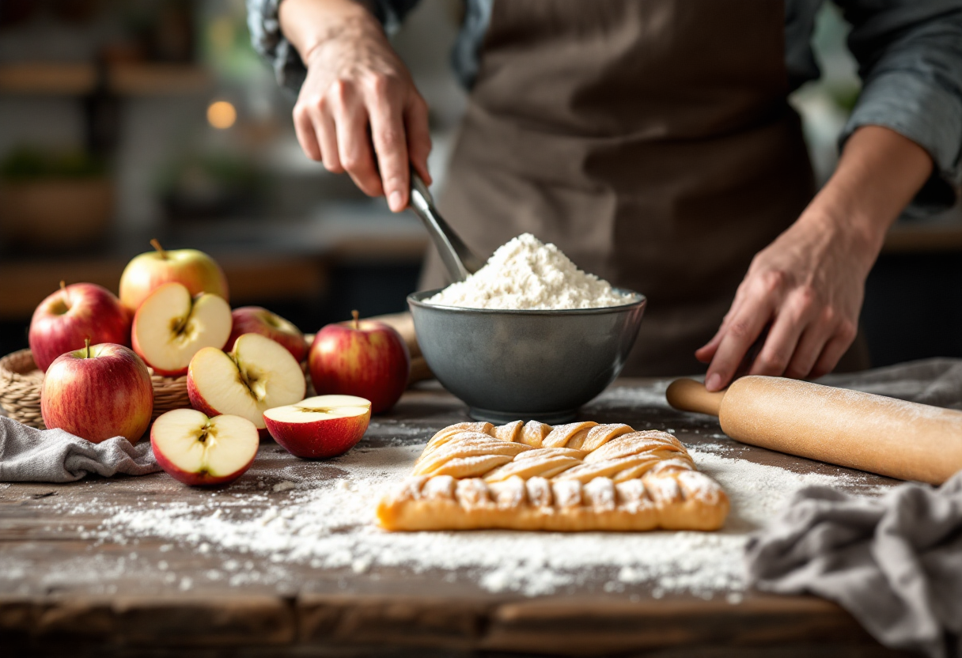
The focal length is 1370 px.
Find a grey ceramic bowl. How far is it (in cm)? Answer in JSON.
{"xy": [525, 356], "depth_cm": 100.1}
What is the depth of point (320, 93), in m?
1.105
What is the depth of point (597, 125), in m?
1.277
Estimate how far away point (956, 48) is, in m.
1.230
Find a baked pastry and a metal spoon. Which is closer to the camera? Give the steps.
Baked pastry: at (553, 481), depth ≈ 85.5 cm
Metal spoon: at (441, 232), depth ≈ 108.4 cm
Compare the depths: 85.5 < 108.4
Answer: baked pastry
